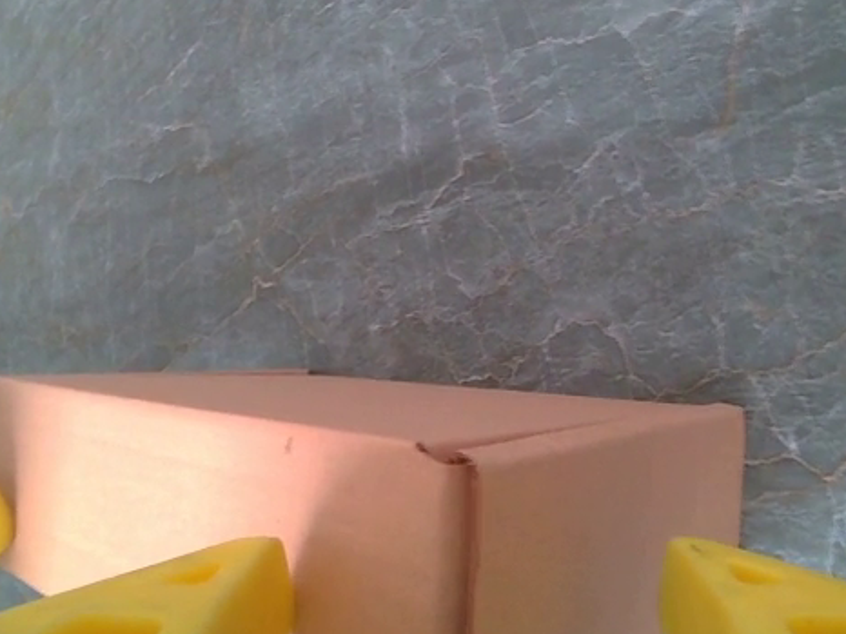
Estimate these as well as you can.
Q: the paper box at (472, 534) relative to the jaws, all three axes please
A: Left 0.0 cm, up 1.3 cm and back 0.7 cm
